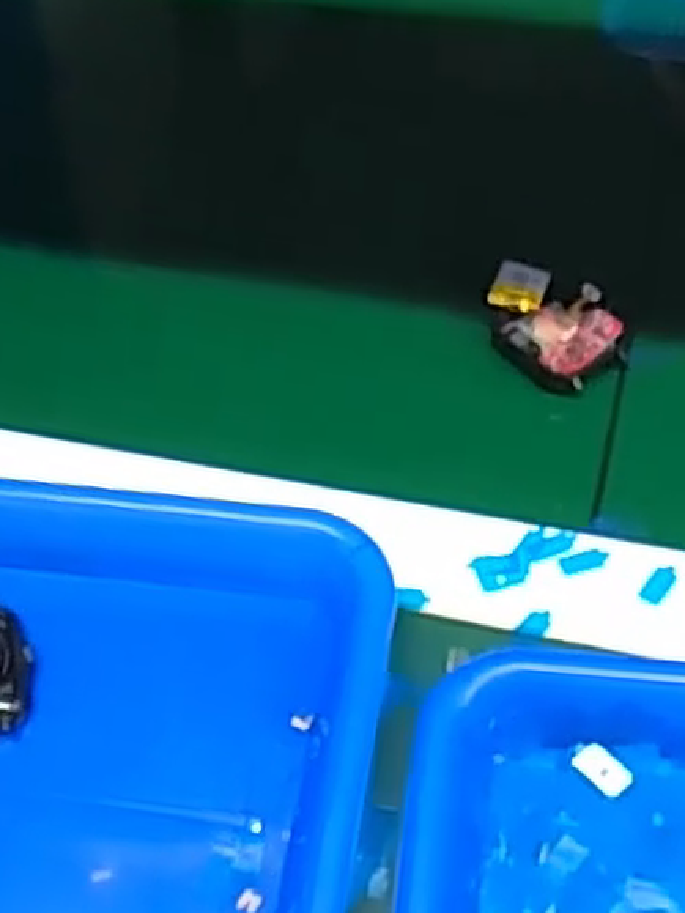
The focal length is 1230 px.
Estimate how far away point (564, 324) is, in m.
0.452
